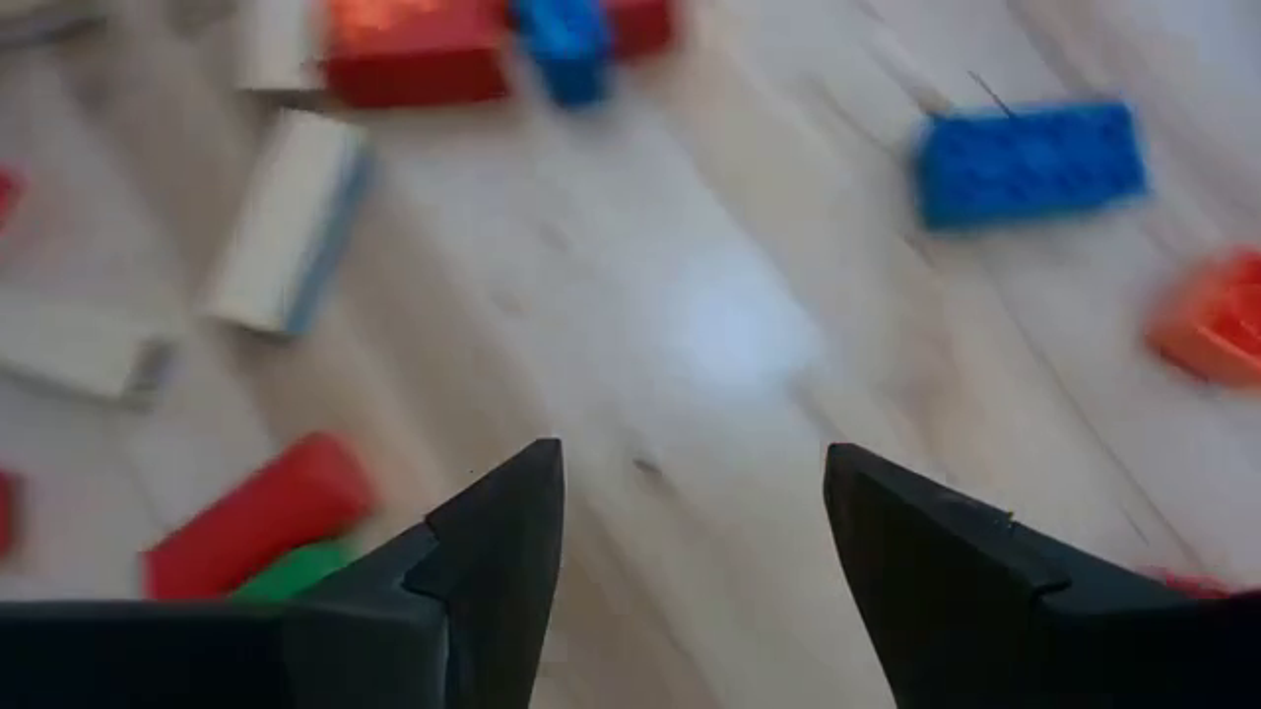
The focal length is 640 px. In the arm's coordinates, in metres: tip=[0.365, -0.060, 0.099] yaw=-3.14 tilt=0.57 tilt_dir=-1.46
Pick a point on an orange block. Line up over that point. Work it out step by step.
Orange block: at (1206, 323)
Going straight down, the gripper lands at: (698, 480)
Error right in the picture ~ 0.154 m
Error up in the picture ~ 0.047 m
Picture right, in the arm's axes = (cos(yaw), sin(yaw)) = (cos(-3.14), sin(-3.14)) = (-1.000, -0.002)
Picture up, in the arm's axes = (-sin(yaw), cos(yaw)) = (0.002, -1.000)
Move = error right * picture right + error up * picture up = 0.154 * (-1.000, -0.002) + 0.047 * (0.002, -1.000) = (-0.154, -0.047) m
New position = tip + move = (0.365, -0.060) + (-0.154, -0.047) = (0.211, -0.107) m
Length of the move = sqrt((-0.154)**2 + (-0.047)**2) = 0.161 m
Lined up before the move (within 0.02 m)? 0.161 >= 0.02, so no
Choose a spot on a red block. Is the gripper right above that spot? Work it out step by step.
Red block: at (304, 499)
Going straight down, the gripper lands at: (698, 480)
Error right in the picture ~ -0.116 m
Error up in the picture ~ -0.007 m
Picture right, in the arm's axes = (cos(yaw), sin(yaw)) = (cos(-3.14), sin(-3.14)) = (-1.000, -0.002)
Picture up, in the arm's axes = (-sin(yaw), cos(yaw)) = (0.002, -1.000)
Move = error right * picture right + error up * picture up = -0.116 * (-1.000, -0.002) + (-0.007) * (0.002, -1.000) = (0.116, 0.007) m
New position = tip + move = (0.365, -0.060) + (0.116, 0.007) = (0.481, -0.053) m
Length of the move = sqrt(0.116**2 + 0.007**2) = 0.116 m
Lined up (within 0.02 m)? 0.116 >= 0.02, so no
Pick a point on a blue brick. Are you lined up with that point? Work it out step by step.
Blue brick: at (1039, 164)
Going straight down, the gripper lands at: (698, 480)
Error right in the picture ~ 0.106 m
Error up in the picture ~ 0.097 m
Picture right, in the arm's axes = (cos(yaw), sin(yaw)) = (cos(-3.14), sin(-3.14)) = (-1.000, -0.002)
Picture up, in the arm's axes = (-sin(yaw), cos(yaw)) = (0.002, -1.000)
Move = error right * picture right + error up * picture up = 0.106 * (-1.000, -0.002) + 0.097 * (0.002, -1.000) = (-0.106, -0.097) m
New position = tip + move = (0.365, -0.060) + (-0.106, -0.097) = (0.259, -0.157) m
Length of the move = sqrt((-0.106)**2 + (-0.097)**2) = 0.144 m
Lined up (within 0.02 m)? 0.144 >= 0.02, so no
